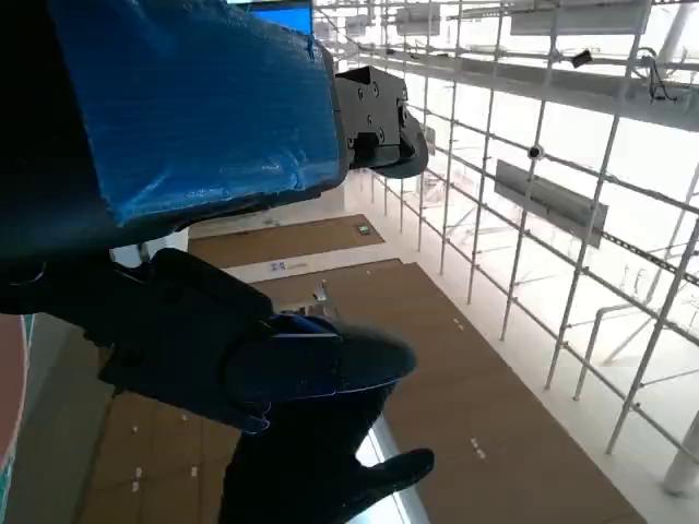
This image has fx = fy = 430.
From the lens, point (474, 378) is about 2.93 m away.
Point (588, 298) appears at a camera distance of 3.00 m.
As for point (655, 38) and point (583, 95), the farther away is point (583, 95).
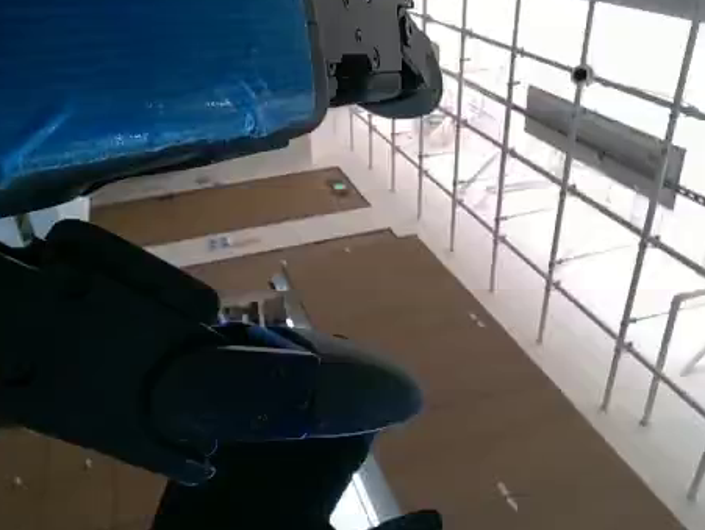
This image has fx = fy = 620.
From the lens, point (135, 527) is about 2.34 m away.
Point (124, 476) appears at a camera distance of 2.54 m.
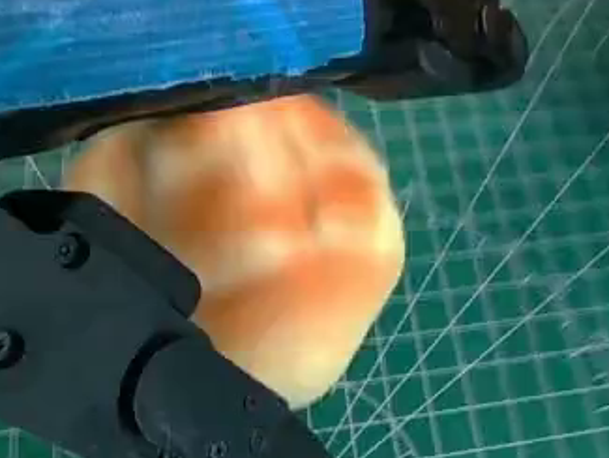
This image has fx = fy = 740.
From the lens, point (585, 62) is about 0.22 m away.
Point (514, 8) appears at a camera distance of 0.23 m.
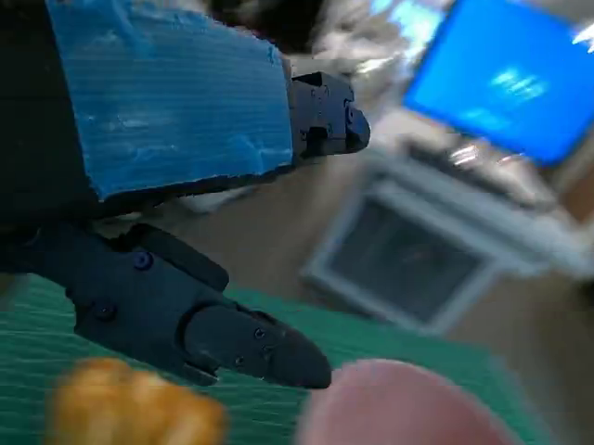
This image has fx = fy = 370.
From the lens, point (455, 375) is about 0.48 m away.
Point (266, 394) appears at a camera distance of 0.33 m.
